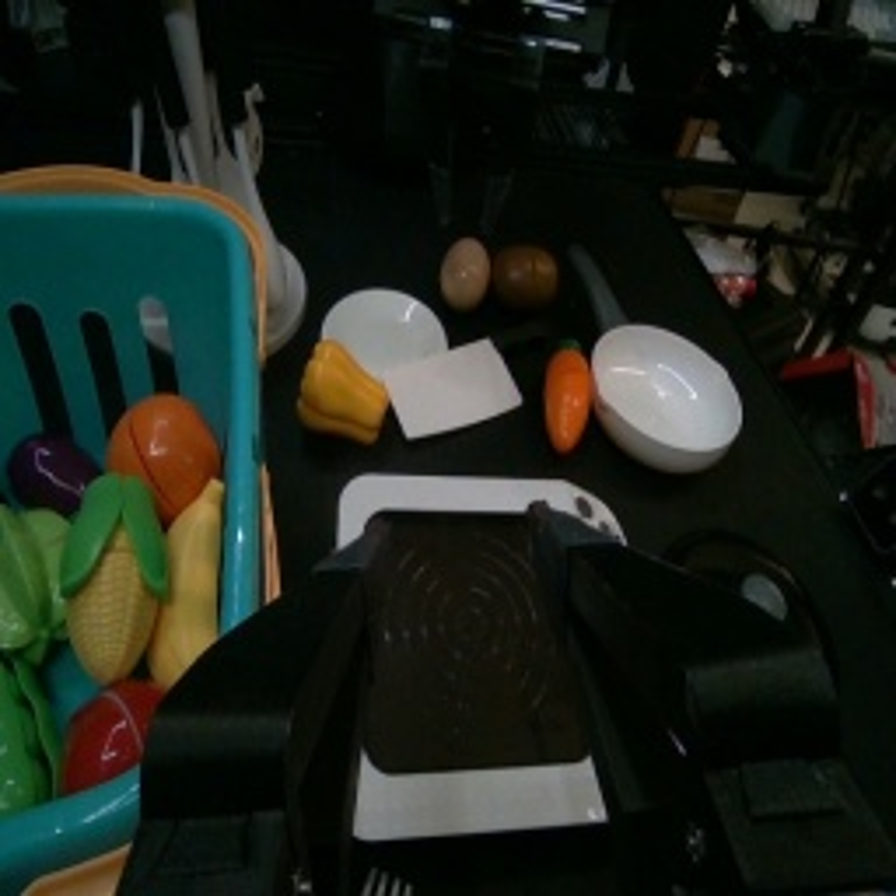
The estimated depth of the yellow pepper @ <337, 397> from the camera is 363 mm.
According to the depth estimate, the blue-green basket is 287 mm from the camera.
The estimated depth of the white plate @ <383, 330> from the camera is 462 mm.
